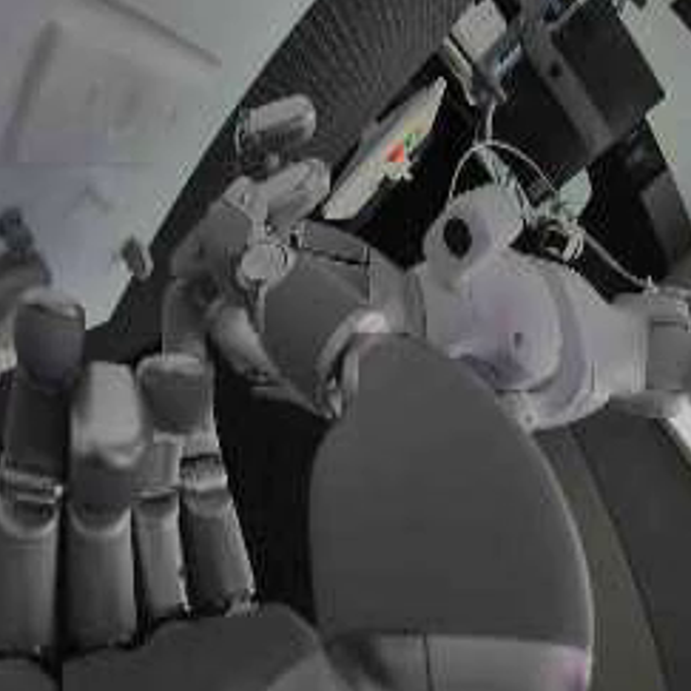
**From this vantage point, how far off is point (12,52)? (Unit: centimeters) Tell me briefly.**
Point (12,52) sits 8.6 centimeters from the camera.

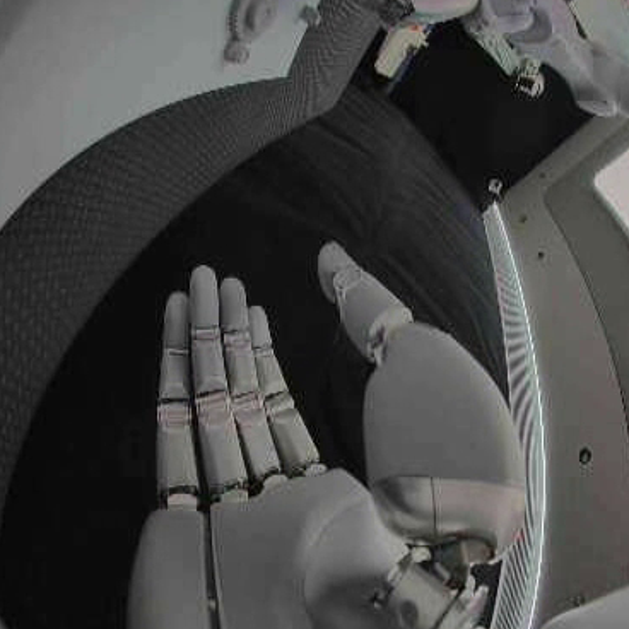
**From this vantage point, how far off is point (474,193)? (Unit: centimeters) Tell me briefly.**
Point (474,193) sits 226.0 centimeters from the camera.

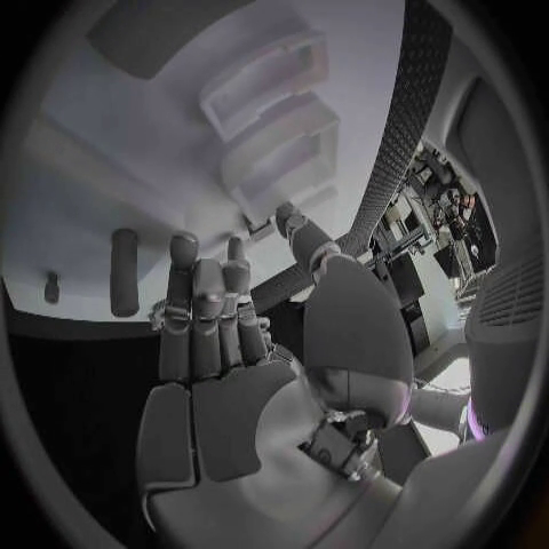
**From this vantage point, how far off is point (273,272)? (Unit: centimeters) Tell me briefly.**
Point (273,272) sits 29.1 centimeters from the camera.

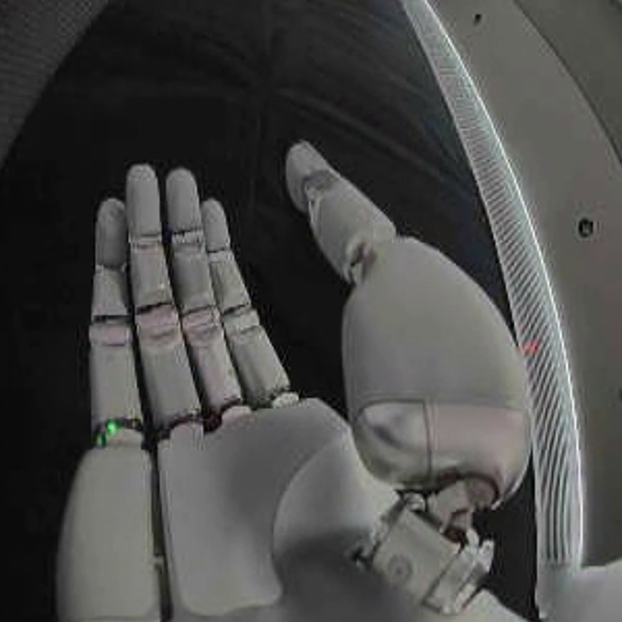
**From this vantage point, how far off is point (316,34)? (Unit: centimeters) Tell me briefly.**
Point (316,34) sits 104.1 centimeters from the camera.

